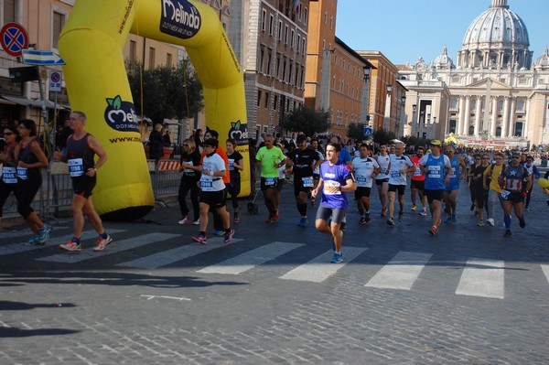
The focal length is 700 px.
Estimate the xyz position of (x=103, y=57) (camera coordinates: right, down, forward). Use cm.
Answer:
(-299, -220, 1227)

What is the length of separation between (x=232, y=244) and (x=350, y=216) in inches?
233

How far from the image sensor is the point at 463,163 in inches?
660

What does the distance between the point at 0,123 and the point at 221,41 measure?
1023 cm

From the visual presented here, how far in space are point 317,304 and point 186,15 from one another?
9.76 m

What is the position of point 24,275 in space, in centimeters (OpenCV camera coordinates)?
(-268, 100, 749)

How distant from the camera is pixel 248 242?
35.9ft

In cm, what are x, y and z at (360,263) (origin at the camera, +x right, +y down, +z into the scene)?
(116, 110, 948)

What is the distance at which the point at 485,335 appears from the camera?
6.01 metres

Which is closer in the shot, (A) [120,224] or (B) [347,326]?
(B) [347,326]

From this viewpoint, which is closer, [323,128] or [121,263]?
[121,263]

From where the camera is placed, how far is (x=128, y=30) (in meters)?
13.1

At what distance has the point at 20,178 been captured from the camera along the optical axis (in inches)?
367

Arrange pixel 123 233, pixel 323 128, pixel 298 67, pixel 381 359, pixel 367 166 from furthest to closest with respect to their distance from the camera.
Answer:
1. pixel 298 67
2. pixel 323 128
3. pixel 367 166
4. pixel 123 233
5. pixel 381 359

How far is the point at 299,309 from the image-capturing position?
655 centimetres

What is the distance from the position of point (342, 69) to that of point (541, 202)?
5234 centimetres

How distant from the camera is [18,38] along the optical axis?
13039mm

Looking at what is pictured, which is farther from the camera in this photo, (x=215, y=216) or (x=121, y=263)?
(x=215, y=216)

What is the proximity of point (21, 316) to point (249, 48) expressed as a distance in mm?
43282

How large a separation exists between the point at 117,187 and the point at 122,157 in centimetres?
54

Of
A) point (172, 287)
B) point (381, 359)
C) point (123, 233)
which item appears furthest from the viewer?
point (123, 233)

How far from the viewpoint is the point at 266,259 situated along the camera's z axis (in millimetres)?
9391

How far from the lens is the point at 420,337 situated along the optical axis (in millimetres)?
5812
